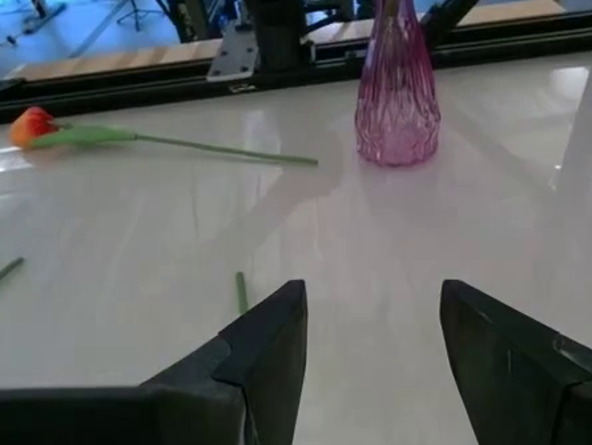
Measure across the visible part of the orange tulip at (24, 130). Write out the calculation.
Actual size: about 4.4 cm
Edges: (10, 140), (49, 115)
Size in the image = sqrt((49 - 10)^2 + (140 - 115)^2) = 46 px
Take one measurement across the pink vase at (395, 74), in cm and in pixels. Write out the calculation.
Actual size: about 5.0 cm
Edges: (362, 74), (433, 74)
Size in the image = 433 - 362 = 71 px
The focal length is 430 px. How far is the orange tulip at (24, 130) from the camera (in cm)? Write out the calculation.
Distance = focal length * actual size / size in the image = 430 * 4.4 / 46 = 41.1 cm
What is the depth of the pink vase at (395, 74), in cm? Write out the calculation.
Distance = focal length * actual size / size in the image = 430 * 5.0 / 71 = 30.3 cm
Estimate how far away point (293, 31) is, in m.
0.436
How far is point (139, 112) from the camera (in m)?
0.460
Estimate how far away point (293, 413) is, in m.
0.089
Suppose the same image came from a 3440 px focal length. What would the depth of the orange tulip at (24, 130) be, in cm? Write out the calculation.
Distance = focal length * actual size / size in the image = 3440 * 4.4 / 46 = 329.0 cm
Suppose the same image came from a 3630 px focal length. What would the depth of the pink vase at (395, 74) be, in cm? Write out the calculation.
Distance = focal length * actual size / size in the image = 3630 * 5.0 / 71 = 255.6 cm
